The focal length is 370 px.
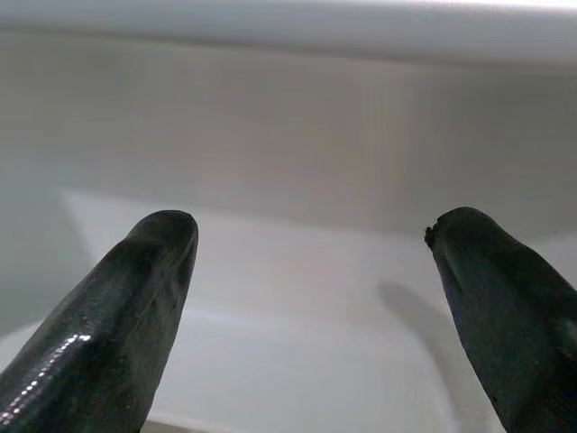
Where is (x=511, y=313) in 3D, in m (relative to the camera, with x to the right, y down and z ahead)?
(0.041, 0.019, 0.066)

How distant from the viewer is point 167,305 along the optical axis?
2.98 inches

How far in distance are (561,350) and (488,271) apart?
0.020 metres

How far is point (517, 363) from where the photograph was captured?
66mm

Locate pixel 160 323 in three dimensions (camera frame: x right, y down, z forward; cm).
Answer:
(-2.6, 2.2, 7.3)

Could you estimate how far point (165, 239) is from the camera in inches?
3.06

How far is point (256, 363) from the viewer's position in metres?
0.186

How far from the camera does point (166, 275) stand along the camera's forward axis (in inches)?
2.91

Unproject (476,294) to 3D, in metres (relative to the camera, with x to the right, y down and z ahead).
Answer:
(0.041, 0.018, 0.078)

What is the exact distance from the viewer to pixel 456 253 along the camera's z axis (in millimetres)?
85

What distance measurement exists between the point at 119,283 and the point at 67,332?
1.1 centimetres

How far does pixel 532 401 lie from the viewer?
0.205ft

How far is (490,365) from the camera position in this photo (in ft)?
0.238

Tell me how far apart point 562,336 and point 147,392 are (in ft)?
0.242

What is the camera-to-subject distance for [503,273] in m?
0.069
